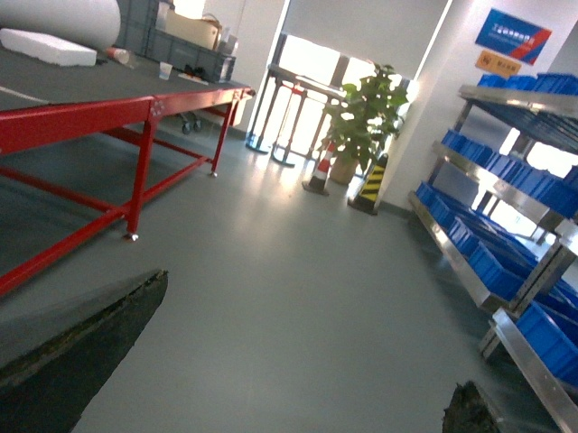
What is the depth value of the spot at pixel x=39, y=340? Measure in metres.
Approximately 0.064 metres.
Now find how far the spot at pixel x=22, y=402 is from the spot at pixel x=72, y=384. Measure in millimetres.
About 11 millimetres apart.
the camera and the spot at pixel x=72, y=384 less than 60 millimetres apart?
no
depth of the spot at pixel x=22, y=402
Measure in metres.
Approximately 0.061 metres.
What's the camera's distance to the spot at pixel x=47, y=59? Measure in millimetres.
The camera is 1526 millimetres from the spot at pixel x=47, y=59.
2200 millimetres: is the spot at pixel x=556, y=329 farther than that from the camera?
no
